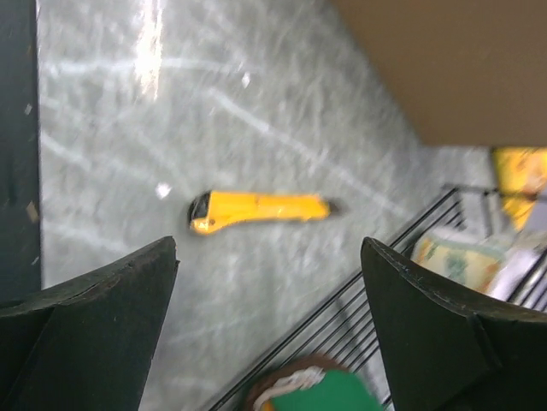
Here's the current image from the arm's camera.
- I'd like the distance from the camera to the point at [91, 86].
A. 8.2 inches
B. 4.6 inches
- A
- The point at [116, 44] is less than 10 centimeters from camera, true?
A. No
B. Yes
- A
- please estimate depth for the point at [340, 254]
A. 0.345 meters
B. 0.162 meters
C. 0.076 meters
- A
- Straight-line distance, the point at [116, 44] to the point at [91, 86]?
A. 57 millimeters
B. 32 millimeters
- B
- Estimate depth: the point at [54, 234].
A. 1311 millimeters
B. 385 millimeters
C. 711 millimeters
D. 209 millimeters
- D
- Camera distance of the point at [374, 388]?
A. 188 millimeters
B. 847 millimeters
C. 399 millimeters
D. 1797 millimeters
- C
